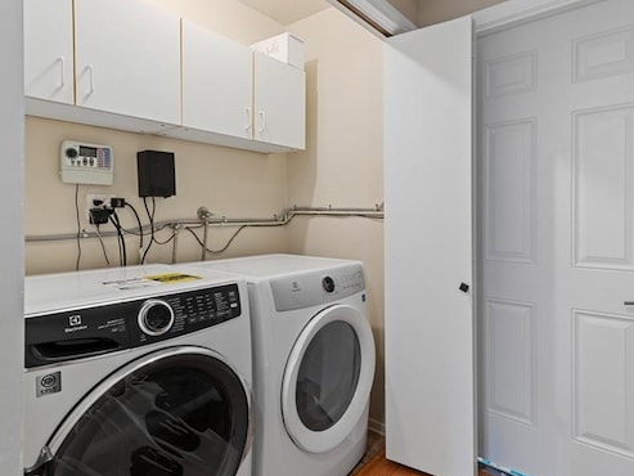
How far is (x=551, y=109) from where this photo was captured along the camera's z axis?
1569 mm

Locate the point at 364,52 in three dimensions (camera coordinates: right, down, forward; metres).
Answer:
(0.27, -1.02, 2.10)

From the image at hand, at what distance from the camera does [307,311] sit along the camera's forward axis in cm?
155

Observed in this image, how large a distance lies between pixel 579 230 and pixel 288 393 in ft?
4.32

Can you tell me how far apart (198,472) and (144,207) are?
45.3 inches

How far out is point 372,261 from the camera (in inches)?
83.7

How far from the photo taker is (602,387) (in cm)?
151

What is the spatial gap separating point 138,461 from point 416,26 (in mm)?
2102

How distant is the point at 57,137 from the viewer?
160 cm

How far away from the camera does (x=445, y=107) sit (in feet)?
5.41

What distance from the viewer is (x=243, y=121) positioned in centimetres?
192

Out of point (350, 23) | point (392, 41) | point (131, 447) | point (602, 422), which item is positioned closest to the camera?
point (131, 447)

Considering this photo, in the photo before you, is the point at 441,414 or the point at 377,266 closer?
the point at 441,414

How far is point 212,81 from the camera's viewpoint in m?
1.79

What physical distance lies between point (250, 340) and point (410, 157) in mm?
1062

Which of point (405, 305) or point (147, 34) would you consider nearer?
point (147, 34)

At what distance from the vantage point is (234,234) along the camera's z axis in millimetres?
2241

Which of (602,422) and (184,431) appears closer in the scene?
(184,431)

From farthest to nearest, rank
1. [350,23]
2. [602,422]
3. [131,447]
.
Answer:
1. [350,23]
2. [602,422]
3. [131,447]

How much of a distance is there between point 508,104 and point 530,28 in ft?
1.06

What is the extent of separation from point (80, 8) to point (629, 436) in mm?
2551

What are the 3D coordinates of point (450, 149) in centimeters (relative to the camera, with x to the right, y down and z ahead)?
(58, -38, 164)

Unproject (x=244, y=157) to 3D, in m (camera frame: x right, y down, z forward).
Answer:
(-0.41, -0.47, 2.28)
